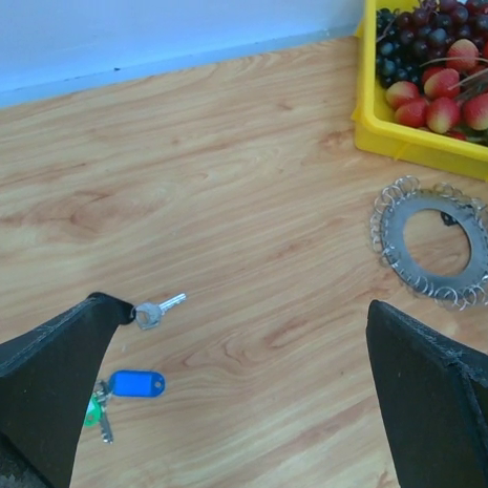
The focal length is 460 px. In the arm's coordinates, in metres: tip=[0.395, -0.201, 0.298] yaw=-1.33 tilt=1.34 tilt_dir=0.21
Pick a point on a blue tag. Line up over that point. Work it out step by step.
Blue tag: pixel (133, 383)
Spot straight below the gripper: (180, 412)
Gap right in the picture: about -0.044 m
Gap up in the picture: about 0.022 m
Picture right, in the arm's axes = (cos(yaw), sin(yaw)) = (cos(-1.33), sin(-1.33)) = (0.238, -0.971)
Picture up, in the arm's axes = (-sin(yaw), cos(yaw)) = (0.971, 0.238)
Move = gap right * picture right + gap up * picture up = -0.044 * (0.238, -0.971) + 0.022 * (0.971, 0.238) = (0.011, 0.048) m
Goal = tip + move = (0.395, -0.201) + (0.011, 0.048) = (0.406, -0.153) m
Distance to move = sqrt(0.011^2 + 0.048^2) = 0.049 m
Lined up already (within 0.02 m)? 0.049 >= 0.02, so no
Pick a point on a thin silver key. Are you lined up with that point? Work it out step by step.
Thin silver key: pixel (148, 312)
Spot straight below the gripper: (180, 412)
Gap right in the picture: about -0.037 m
Gap up in the picture: about 0.088 m
Picture right, in the arm's axes = (cos(yaw), sin(yaw)) = (cos(-1.33), sin(-1.33)) = (0.238, -0.971)
Picture up, in the arm's axes = (-sin(yaw), cos(yaw)) = (0.971, 0.238)
Move = gap right * picture right + gap up * picture up = -0.037 * (0.238, -0.971) + 0.088 * (0.971, 0.238) = (0.077, 0.057) m
Goal = tip + move = (0.395, -0.201) + (0.077, 0.057) = (0.472, -0.144) m
Distance to move = sqrt(0.077^2 + 0.057^2) = 0.096 m
Lined up (within 0.02 m)? 0.096 >= 0.02, so no
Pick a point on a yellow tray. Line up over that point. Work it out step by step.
Yellow tray: pixel (408, 144)
Spot straight below the gripper: (180, 412)
Gap right in the picture: about 0.237 m
Gap up in the picture: about 0.294 m
Picture right, in the arm's axes = (cos(yaw), sin(yaw)) = (cos(-1.33), sin(-1.33)) = (0.238, -0.971)
Picture up, in the arm's axes = (-sin(yaw), cos(yaw)) = (0.971, 0.238)
Move = gap right * picture right + gap up * picture up = 0.237 * (0.238, -0.971) + 0.294 * (0.971, 0.238) = (0.342, -0.160) m
Goal = tip + move = (0.395, -0.201) + (0.342, -0.160) = (0.737, -0.361) m
Distance to move = sqrt(0.342^2 + (-0.160)^2) = 0.378 m
Lined up already (within 0.02 m)? 0.378 >= 0.02, so no
